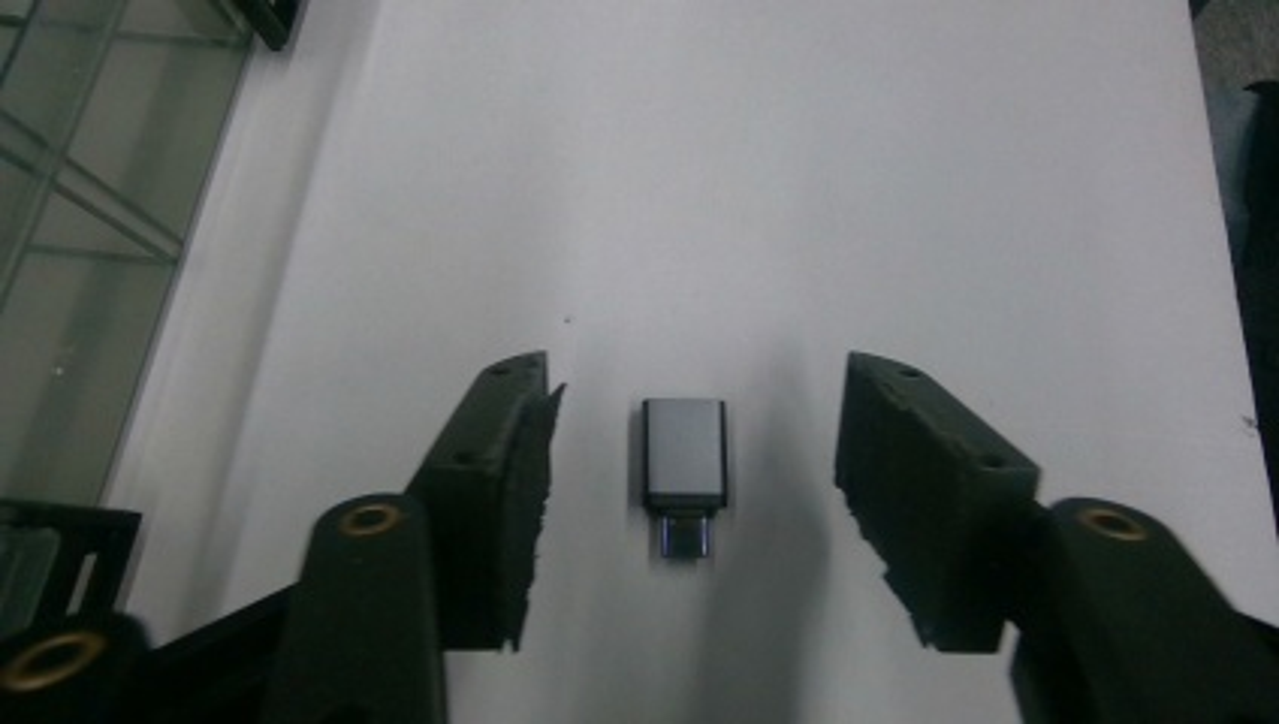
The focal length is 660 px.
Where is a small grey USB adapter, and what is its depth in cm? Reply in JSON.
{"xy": [686, 444], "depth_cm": 11.1}
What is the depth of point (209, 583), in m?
0.110
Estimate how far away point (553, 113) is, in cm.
13.6
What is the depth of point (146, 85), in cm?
10.6
